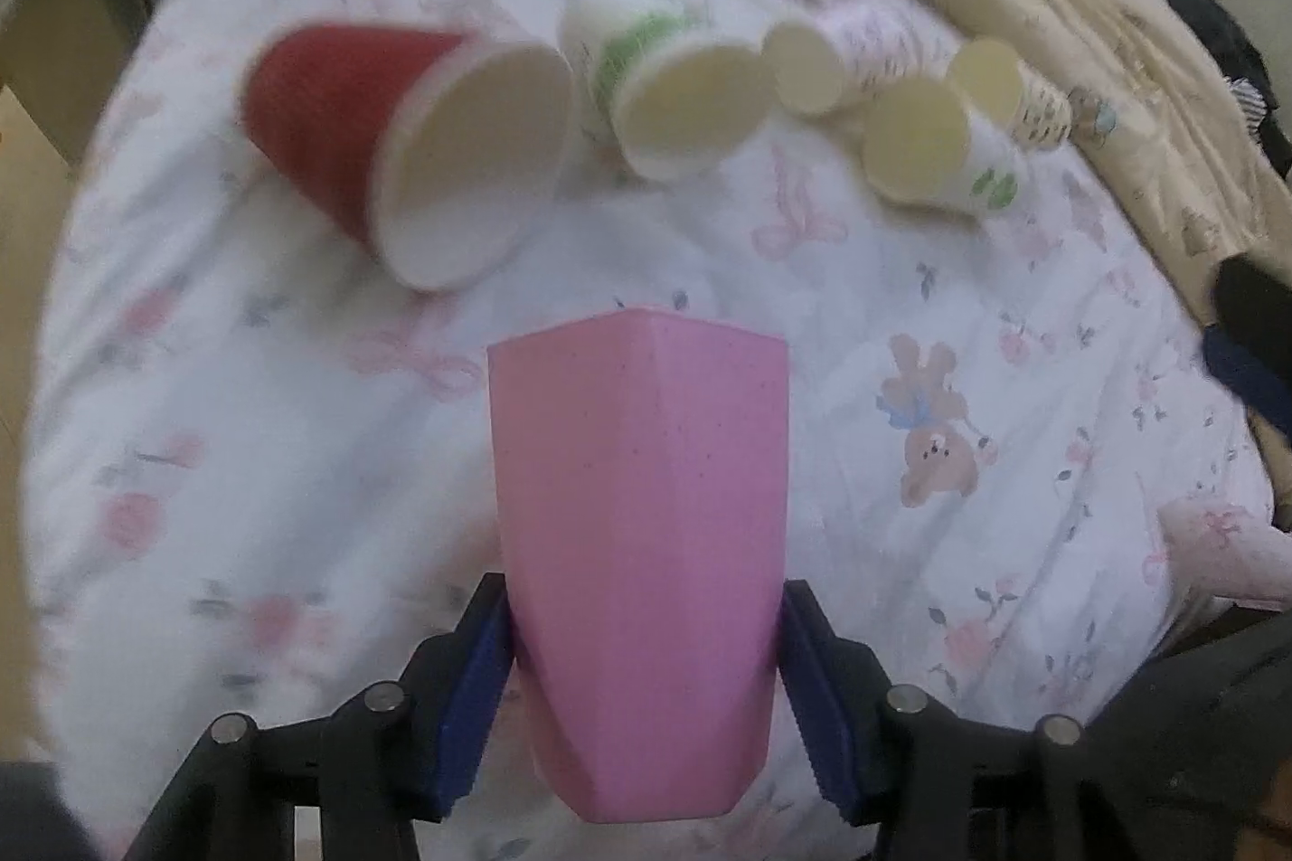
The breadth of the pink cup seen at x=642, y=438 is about 0.054 m.
